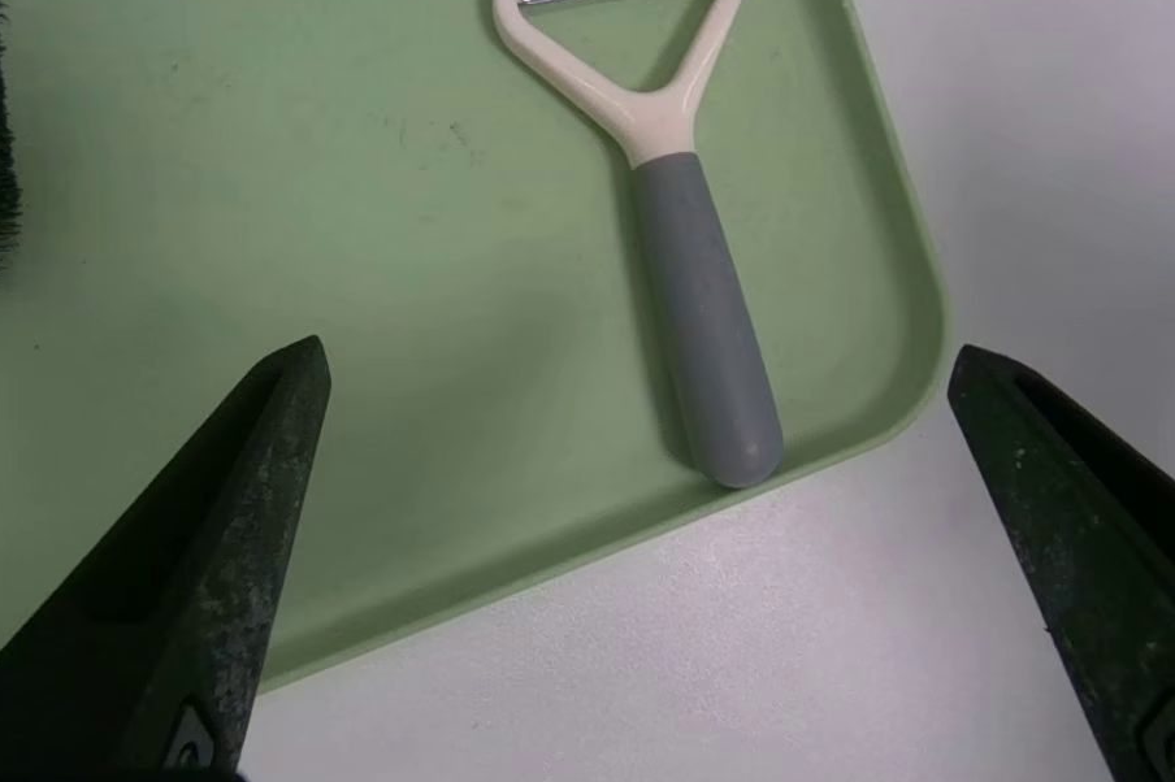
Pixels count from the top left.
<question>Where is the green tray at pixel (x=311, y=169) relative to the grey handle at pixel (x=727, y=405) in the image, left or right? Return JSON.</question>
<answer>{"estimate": "left"}</answer>
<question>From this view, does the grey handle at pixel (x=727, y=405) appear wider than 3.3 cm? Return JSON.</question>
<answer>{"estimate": false}</answer>
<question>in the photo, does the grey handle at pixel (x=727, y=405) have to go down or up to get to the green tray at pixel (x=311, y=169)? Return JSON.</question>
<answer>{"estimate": "up"}</answer>
